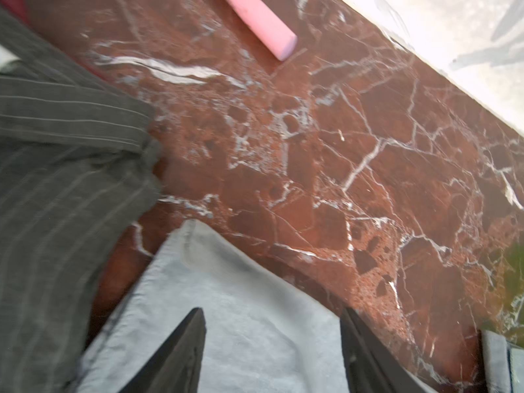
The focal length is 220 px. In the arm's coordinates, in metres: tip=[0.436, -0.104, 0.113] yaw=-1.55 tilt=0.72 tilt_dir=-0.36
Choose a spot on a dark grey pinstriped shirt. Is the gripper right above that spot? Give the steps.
Dark grey pinstriped shirt: pixel (59, 182)
Going straight down, the gripper lands at: (236, 284)
Gap right in the image ~ -0.102 m
Gap up in the image ~ 0.061 m
Image right, in the arm's axes = (cos(yaw), sin(yaw)) = (cos(-1.55), sin(-1.55)) = (0.021, -1.000)
Image up, in the arm's axes = (-sin(yaw), cos(yaw)) = (1.000, 0.021)
Move = gap right * image right + gap up * image up = -0.102 * (0.021, -1.000) + 0.061 * (1.000, 0.021) = (0.059, 0.103) m
Target = tip + move = (0.436, -0.104) + (0.059, 0.103) = (0.495, -0.001) m
Length of the move = sqrt(0.059**2 + 0.103**2) = 0.119 m
Lined up (within 0.02 m)? 0.119 >= 0.02, so no
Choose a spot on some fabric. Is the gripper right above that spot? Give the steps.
Fabric: pixel (272, 346)
Going straight down, the gripper lands at: (236, 284)
Gap right in the image ~ 0.033 m
Gap up in the image ~ -0.049 m
Image right, in the arm's axes = (cos(yaw), sin(yaw)) = (cos(-1.55), sin(-1.55)) = (0.021, -1.000)
Image up, in the arm's axes = (-sin(yaw), cos(yaw)) = (1.000, 0.021)
Move = gap right * image right + gap up * image up = 0.033 * (0.021, -1.000) + (-0.049) * (1.000, 0.021) = (-0.048, -0.034) m
Target = tip + move = (0.436, -0.104) + (-0.048, -0.034) = (0.388, -0.138) m
Length of the move = sqrt((-0.048)**2 + (-0.034)**2) = 0.059 m
Lined up (within 0.02 m)? 0.059 >= 0.02, so no
